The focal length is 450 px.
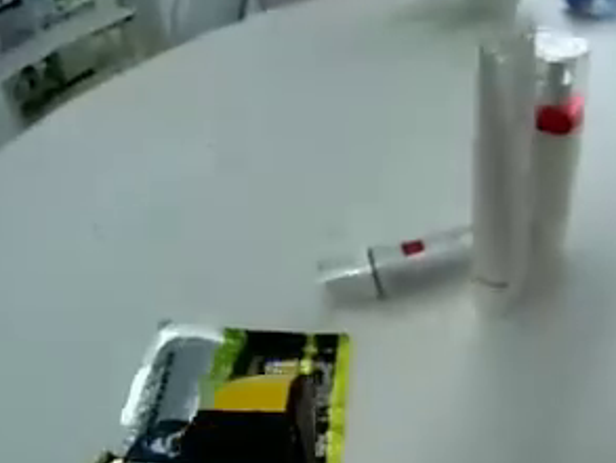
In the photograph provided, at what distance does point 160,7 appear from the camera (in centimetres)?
232.9

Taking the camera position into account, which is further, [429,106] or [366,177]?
[429,106]

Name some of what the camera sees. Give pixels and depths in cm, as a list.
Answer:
- white pump bottle (558,142): 22.0 cm
- white tube (501,163): 19.8 cm
- green-and-black sachet (331,394): 26.7 cm
- white table (198,152): 54.7 cm
- small white bottle (398,268): 29.8 cm

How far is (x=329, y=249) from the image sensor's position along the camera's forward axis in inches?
14.41

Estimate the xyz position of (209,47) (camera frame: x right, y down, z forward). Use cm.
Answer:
(-25.5, -39.5, 95.1)

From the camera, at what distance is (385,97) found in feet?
1.841

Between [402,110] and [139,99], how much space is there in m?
0.513

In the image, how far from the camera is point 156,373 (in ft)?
1.005

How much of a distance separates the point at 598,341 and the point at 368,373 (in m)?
0.150

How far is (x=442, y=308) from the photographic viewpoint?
0.294m

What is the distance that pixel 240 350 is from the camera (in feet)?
1.004

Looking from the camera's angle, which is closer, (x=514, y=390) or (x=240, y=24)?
(x=514, y=390)

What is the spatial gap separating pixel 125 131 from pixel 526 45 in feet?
2.089

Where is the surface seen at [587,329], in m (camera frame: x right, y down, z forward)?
(0.176, 0.069, 0.245)

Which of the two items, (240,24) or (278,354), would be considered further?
(240,24)

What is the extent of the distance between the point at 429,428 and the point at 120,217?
1.284ft

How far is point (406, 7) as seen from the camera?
94.4cm

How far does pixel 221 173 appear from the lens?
497mm
